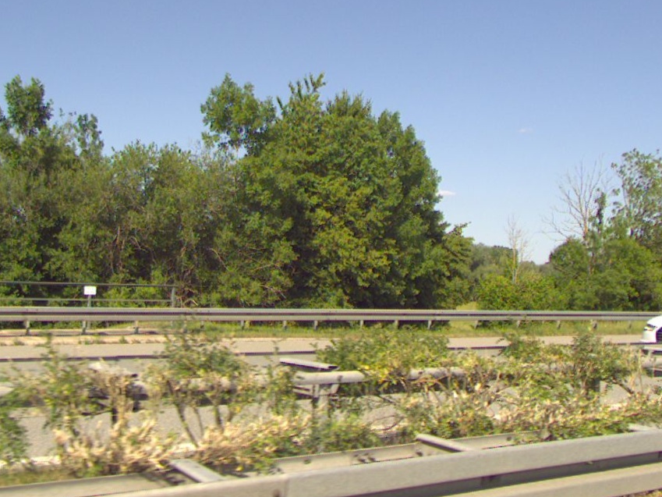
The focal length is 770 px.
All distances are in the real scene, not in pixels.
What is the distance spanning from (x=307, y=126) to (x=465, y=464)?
121 ft

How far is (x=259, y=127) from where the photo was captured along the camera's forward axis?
3488 cm

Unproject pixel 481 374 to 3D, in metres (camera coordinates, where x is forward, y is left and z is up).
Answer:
(5.18, -0.96, -0.79)

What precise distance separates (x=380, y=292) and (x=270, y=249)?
9.61m

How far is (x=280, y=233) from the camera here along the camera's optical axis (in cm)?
3404

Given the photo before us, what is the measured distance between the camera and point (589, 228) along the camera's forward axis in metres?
64.4

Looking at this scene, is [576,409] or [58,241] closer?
[576,409]

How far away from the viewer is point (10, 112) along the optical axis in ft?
100

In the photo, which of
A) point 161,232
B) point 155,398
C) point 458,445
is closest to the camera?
point 458,445

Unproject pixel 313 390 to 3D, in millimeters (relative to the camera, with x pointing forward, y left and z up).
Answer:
(4584, 113, -814)

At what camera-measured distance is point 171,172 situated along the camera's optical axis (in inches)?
1281

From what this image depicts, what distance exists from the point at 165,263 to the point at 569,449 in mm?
30807

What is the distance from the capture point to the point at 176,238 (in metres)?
33.3

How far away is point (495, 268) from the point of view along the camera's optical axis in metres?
60.9

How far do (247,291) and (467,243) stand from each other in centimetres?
2673

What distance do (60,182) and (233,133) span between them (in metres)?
7.97

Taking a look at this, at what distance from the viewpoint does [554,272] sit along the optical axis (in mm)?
72984

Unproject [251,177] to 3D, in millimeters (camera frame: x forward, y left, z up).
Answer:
(33453, 3498, 2974)

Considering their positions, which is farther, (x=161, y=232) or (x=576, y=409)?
(x=161, y=232)

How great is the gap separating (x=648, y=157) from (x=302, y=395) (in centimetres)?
7355

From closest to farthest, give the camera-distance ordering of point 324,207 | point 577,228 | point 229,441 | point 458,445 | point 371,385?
1. point 229,441
2. point 458,445
3. point 371,385
4. point 324,207
5. point 577,228

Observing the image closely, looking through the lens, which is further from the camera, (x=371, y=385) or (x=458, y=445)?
(x=371, y=385)

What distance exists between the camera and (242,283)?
106 ft
